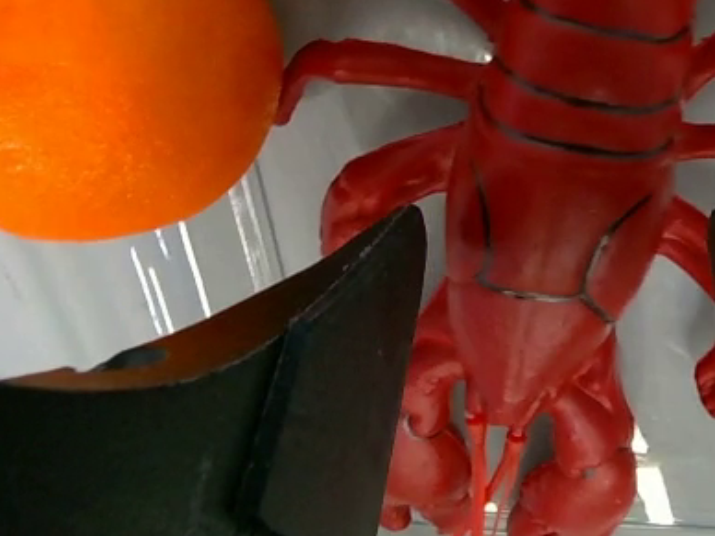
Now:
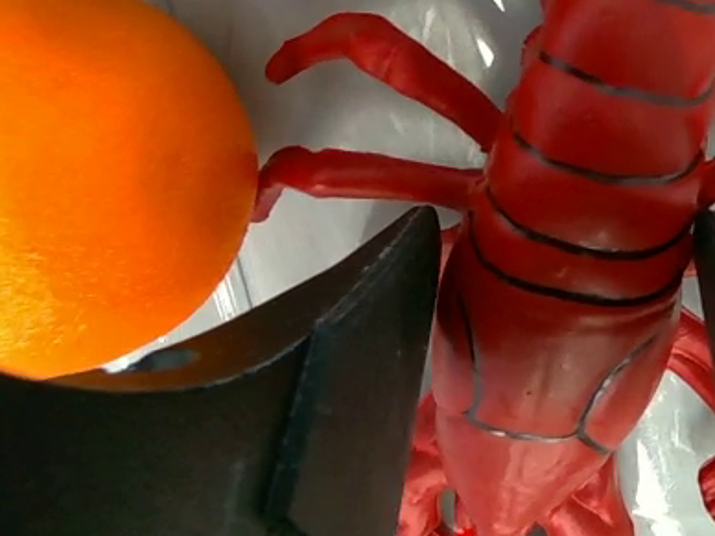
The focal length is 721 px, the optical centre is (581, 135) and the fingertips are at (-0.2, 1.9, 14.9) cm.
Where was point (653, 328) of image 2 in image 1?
[648, 186]
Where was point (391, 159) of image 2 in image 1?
[407, 50]
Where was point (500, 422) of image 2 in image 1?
[509, 282]
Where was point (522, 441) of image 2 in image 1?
[530, 300]
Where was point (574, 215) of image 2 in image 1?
[575, 70]
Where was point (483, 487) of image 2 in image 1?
[494, 352]
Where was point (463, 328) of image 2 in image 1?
[474, 193]
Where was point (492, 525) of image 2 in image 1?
[502, 395]
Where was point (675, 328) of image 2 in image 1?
[669, 206]
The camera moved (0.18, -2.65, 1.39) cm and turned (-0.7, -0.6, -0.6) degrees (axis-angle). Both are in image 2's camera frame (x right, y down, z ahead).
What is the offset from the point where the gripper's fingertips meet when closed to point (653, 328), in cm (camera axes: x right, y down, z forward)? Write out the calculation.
Match in image 1: (648, 186)
Lens distortion: small
With the camera's turn undone = (648, 186) rotated by (0.7, 0.6, 0.6) degrees = (655, 178)
Shift in y = 178 - 328 = -150 px
Pixels from centre = 178 - 135 = 43 px
Depth = (focal length * move down - pixels from centre * move ahead) / shift = (721 * (-2.65) - 43 * 1.39) / (-150) = (-1910.65 - 59.77) / (-150) = -1970.42 / (-150) = 13.1 cm
Right of the camera = (x - centre x) * depth / focal length = (653 - 581) * 13.1 / 721 = 1.3 cm
Down from the camera = (y - centre y) * depth / focal length = (328 - 135) * 13.1 / 721 = 3.5 cm
From the fingertips = (right, down, depth) - fingertips = (1.3, 3.5, 13.1) - (-0.2, 1.9, 14.9) = (1.5, 1.6, -1.8) cm
Between the fingers? yes
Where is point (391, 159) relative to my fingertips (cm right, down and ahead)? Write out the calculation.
Match in image 1: (407, 50)
Lens distortion: small
With the camera's turn undone = (407, 50) rotated by (0.7, 0.6, 0.6) degrees = (416, 39)
Shift in y = 39 - 159 = -120 px
Pixels from centre = 39 - 135 = -96 px
Depth = (focal length * move down - pixels from centre * move ahead) / shift = (721 * (-2.65) - (-96) * 1.39) / (-120) = (-1910.65 - (-133.44)) / (-120) = -1777.21 / (-120) = 14.8 cm
Right of the camera = (x - centre x) * depth / focal length = (391 - 581) * 14.8 / 721 = -3.9 cm
Down from the camera = (y - centre y) * depth / focal length = (159 - 135) * 14.8 / 721 = 0.5 cm
From the fingertips = (right, down, depth) - fingertips = (-3.9, 0.5, 14.8) - (-0.2, 1.9, 14.9) = (-3.7, -1.4, -0.1) cm
Between the fingers? maybe
